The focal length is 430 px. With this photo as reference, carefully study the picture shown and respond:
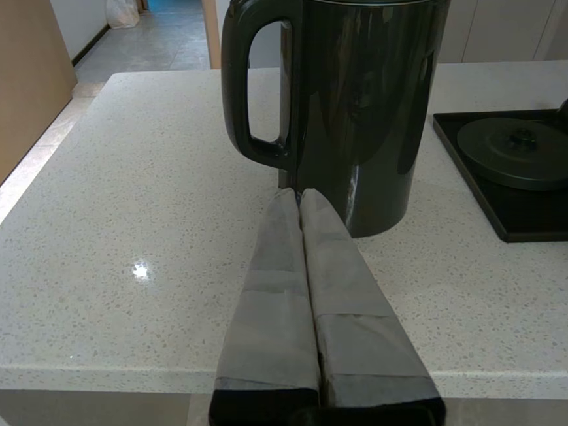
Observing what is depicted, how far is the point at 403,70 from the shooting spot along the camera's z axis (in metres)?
0.327

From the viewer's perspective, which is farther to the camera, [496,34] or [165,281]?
[496,34]

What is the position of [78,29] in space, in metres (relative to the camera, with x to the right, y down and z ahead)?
(-1.703, -1.520, 3.447)

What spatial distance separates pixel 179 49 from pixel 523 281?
377.7 cm

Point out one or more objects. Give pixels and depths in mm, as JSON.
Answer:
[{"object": "glossy counter", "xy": [140, 270], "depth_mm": 405}, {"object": "kettle", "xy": [356, 110], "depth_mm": 345}]

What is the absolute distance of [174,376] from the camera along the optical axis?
32.9 cm

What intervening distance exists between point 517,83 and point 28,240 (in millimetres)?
739

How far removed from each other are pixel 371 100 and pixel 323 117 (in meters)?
0.041

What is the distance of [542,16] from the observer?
1801mm

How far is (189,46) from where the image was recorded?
12.293ft

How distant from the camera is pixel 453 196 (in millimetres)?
484

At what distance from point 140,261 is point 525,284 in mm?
360

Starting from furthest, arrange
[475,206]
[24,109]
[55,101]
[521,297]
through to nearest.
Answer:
1. [55,101]
2. [24,109]
3. [475,206]
4. [521,297]

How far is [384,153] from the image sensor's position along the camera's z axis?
0.373m

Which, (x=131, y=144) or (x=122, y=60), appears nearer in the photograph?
(x=131, y=144)

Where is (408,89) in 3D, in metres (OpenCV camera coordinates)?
(0.097, -0.096, 0.340)

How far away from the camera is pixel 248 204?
48.2 centimetres

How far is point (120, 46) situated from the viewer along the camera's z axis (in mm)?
3804
